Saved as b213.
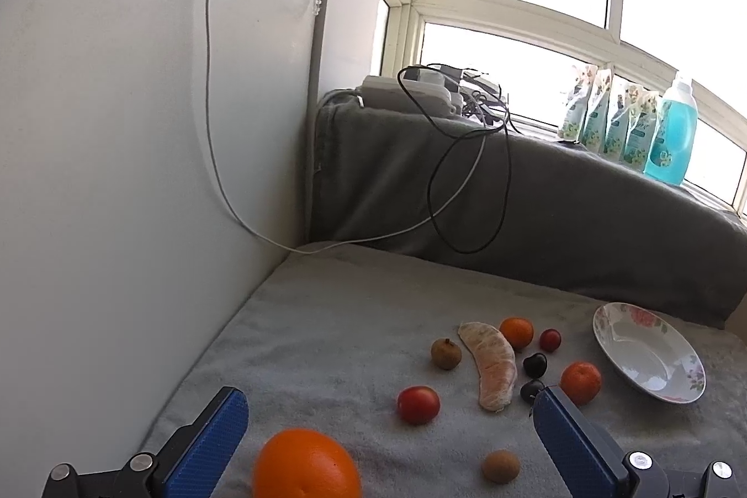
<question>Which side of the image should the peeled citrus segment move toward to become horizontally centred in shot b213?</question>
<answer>left</answer>
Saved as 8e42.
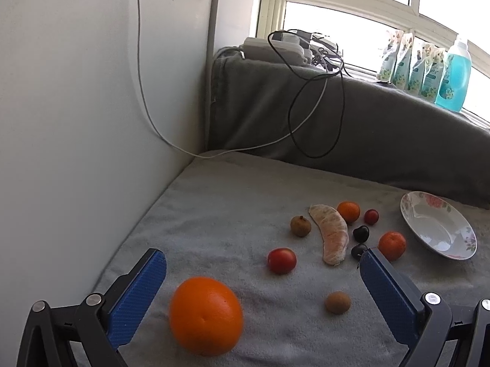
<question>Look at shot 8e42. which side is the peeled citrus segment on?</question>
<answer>right</answer>
